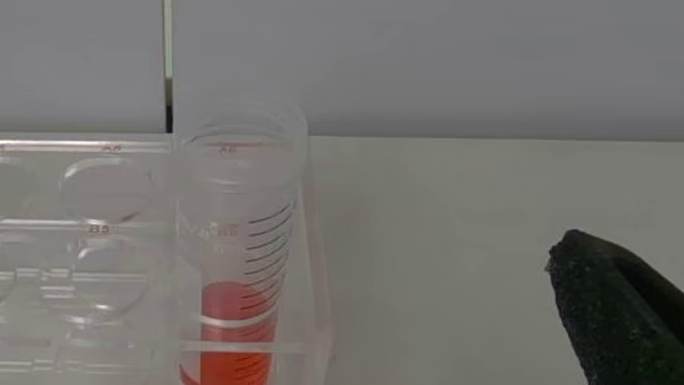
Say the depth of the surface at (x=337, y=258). Depth: 13.7 in.
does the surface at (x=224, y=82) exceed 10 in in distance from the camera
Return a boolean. True
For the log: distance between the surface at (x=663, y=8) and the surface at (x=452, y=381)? I get 7.5 in.
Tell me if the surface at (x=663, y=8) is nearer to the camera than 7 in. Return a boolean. False
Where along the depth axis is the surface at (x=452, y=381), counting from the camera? Looks like 12.2 in.
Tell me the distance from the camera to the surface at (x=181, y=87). 14.6 in, roughly.
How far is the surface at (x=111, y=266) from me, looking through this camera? Close to 12.1 in.
